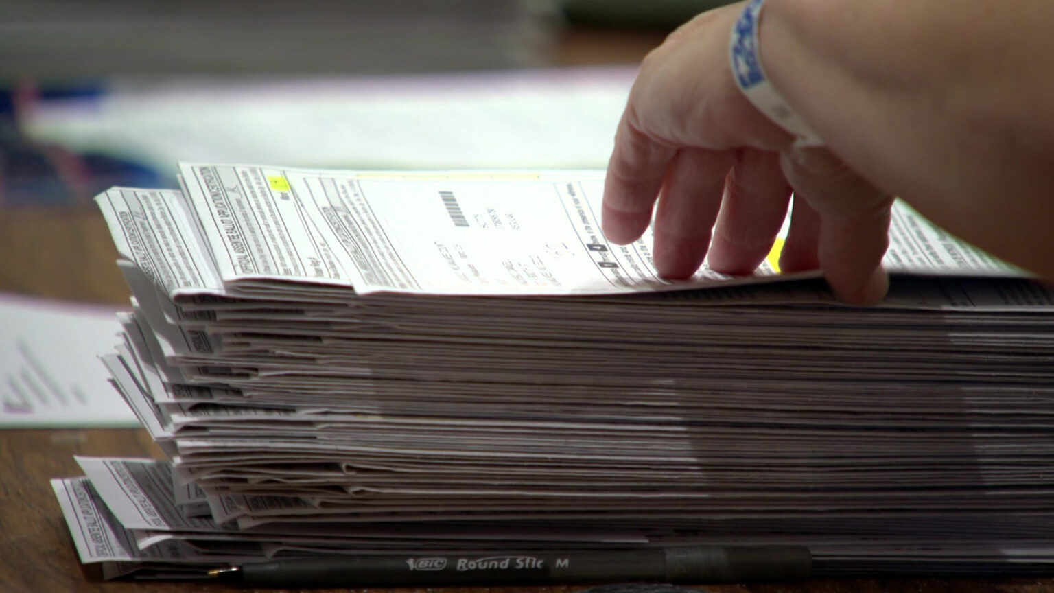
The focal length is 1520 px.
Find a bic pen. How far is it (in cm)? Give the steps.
Position in the image: (533, 567)
Endpoints: (208, 575), (812, 563)
Span in the image = sqrt((812 - 208)**2 + (575 - 563)**2) = 604 px
Real span ~ 14.8 cm
Depth = focal length * real span / span in the image = 1520 * 14.8 / 604 = 37.2 cm
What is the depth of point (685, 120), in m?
0.362
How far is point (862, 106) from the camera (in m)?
0.307
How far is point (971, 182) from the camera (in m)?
0.292
